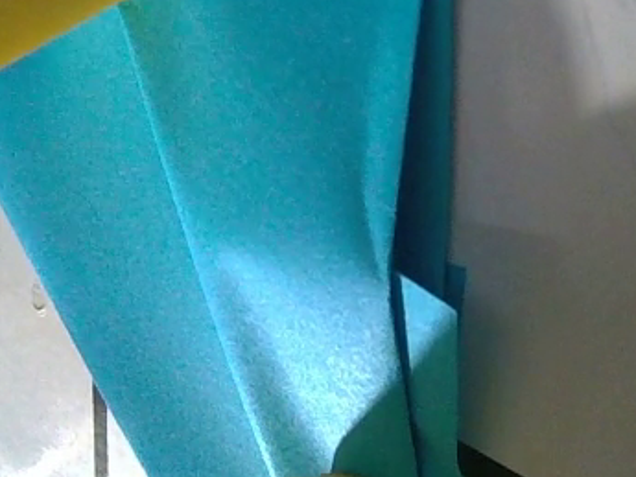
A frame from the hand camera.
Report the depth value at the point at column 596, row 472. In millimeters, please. 68 mm
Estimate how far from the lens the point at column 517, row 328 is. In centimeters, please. 7.0 cm
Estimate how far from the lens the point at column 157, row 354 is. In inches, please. 4.2 in
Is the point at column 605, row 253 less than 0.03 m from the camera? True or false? false
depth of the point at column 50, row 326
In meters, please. 0.130 m
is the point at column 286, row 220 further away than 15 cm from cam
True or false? false
